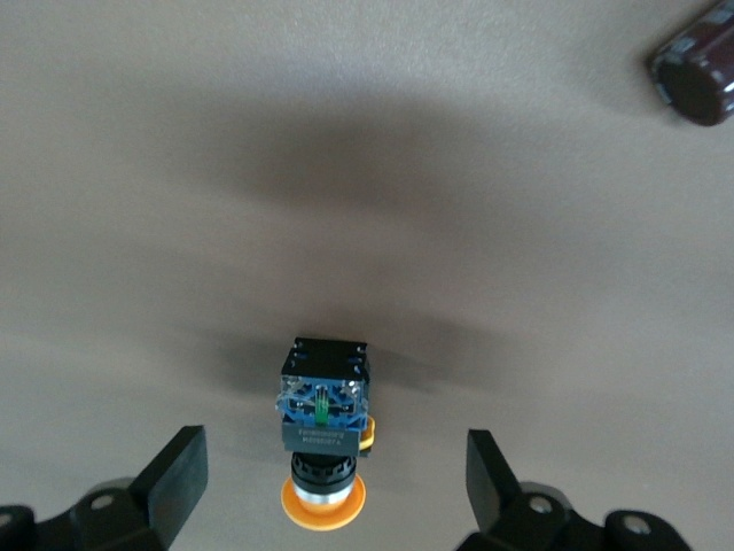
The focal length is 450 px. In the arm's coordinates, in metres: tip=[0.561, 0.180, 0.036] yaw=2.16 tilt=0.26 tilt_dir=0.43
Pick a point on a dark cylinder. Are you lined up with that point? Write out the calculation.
Dark cylinder: pixel (692, 69)
Where the gripper would land: (344, 411)
Gap right in the picture ~ 0.107 m
Gap up in the picture ~ 0.124 m
Picture right, in the arm's axes = (cos(yaw), sin(yaw)) = (cos(2.16), sin(2.16)) = (-0.556, 0.831)
Picture up, in the arm's axes = (-sin(yaw), cos(yaw)) = (-0.831, -0.556)
Move = gap right * picture right + gap up * picture up = 0.107 * (-0.556, 0.831) + 0.124 * (-0.831, -0.556) = (-0.163, 0.020) m
Target = tip + move = (0.561, 0.180) + (-0.163, 0.020) = (0.398, 0.200) m
Length of the move = sqrt((-0.163)**2 + 0.020**2) = 0.164 m
Lined up (within 0.02 m)? 0.164 >= 0.02, so no
